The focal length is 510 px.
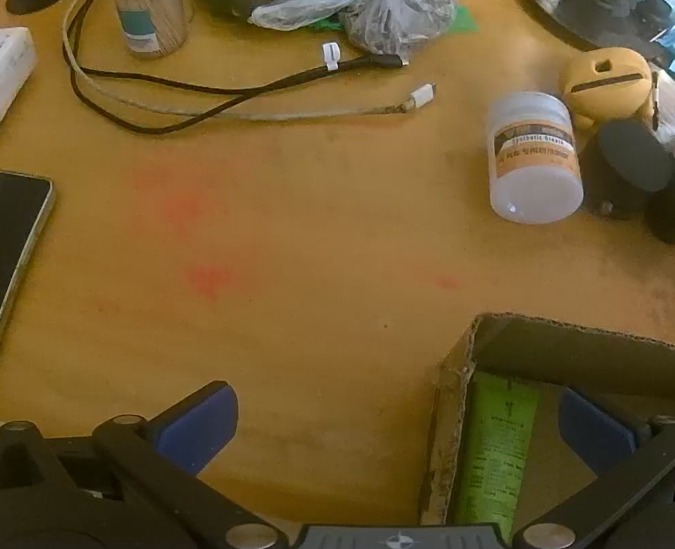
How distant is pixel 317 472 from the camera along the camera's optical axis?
0.215 meters

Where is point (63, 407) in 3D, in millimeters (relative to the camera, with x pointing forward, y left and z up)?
(216, 133, -61)

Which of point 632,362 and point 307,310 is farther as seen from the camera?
point 307,310

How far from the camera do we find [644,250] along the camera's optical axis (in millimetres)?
269

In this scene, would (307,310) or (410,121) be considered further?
(410,121)

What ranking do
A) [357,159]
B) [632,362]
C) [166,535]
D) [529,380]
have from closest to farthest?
[166,535]
[632,362]
[529,380]
[357,159]

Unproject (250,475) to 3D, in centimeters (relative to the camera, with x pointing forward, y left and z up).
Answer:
(21.2, 3.9, -8.6)

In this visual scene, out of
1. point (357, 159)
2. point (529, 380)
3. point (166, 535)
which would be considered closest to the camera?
point (166, 535)

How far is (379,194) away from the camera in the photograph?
275 mm

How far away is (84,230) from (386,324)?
6.73 inches

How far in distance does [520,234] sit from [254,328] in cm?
14.8

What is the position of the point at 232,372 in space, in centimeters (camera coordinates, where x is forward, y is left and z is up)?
(23.4, 4.9, -4.5)

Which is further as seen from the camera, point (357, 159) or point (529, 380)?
point (357, 159)

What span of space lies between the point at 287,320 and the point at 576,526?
0.635 feet

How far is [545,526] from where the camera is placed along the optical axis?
0.207 feet

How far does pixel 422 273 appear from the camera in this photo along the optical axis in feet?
0.845

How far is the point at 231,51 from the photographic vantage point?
31.5 centimetres

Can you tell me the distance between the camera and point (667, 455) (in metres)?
0.073

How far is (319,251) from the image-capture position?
26.1 cm

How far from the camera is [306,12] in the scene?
0.293 m

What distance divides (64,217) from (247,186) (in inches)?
4.25

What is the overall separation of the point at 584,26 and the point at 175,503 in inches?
16.00

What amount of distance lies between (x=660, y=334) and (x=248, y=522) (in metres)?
0.263
